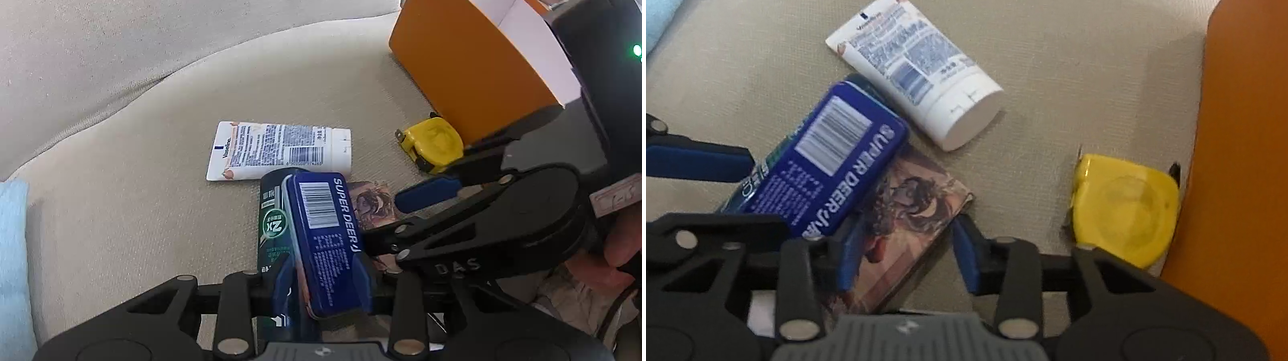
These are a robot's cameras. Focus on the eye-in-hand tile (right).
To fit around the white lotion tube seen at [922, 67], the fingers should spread 44 mm.
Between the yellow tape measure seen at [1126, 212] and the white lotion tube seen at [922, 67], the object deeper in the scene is the white lotion tube.
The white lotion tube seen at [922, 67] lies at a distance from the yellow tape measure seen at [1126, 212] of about 116 mm.
